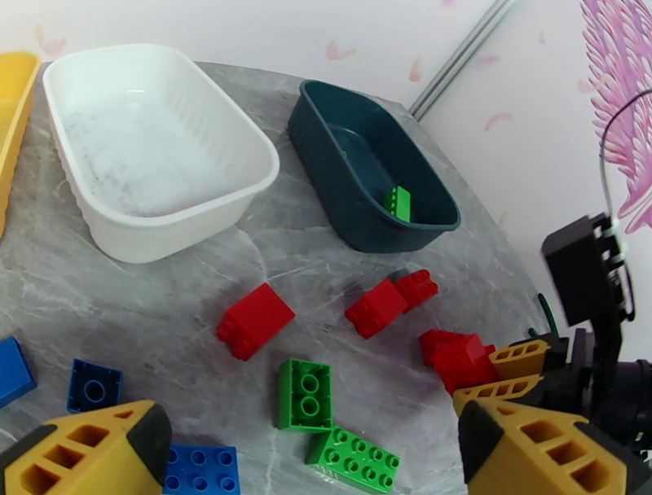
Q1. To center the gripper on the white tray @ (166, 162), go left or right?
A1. left

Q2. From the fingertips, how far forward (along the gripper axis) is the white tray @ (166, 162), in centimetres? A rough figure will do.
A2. 24

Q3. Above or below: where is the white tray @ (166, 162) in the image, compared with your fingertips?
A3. above

